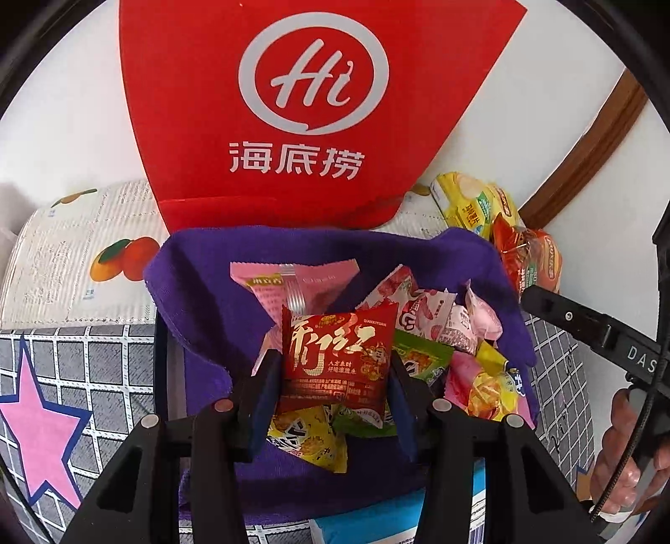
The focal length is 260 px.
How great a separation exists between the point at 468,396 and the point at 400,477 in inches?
3.23

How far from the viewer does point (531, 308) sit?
129 millimetres

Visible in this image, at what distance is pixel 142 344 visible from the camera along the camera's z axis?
15.9cm

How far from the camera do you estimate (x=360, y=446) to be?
0.545 ft

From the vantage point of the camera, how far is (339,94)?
0.118m

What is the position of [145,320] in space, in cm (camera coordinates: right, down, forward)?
(-15.1, 2.4, 17.0)

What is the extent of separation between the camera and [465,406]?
17.1 cm

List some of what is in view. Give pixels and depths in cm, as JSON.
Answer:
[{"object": "red snack packet", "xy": [337, 364], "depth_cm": 10.0}, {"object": "yellow packet", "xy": [312, 440], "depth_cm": 12.7}, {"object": "purple-lined bin", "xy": [197, 276], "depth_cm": 18.0}]

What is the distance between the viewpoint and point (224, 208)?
0.191m

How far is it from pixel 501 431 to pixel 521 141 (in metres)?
0.468

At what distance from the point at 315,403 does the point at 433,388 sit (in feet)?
0.420

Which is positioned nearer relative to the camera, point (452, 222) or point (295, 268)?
point (295, 268)

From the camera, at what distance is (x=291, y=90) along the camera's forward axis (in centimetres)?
11.2

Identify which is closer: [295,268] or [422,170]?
[295,268]

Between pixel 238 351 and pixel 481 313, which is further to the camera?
pixel 481 313

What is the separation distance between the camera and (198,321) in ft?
0.531

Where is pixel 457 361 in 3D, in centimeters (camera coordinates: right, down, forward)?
(10.5, 5.8, 19.0)

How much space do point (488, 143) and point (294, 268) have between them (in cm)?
37.8
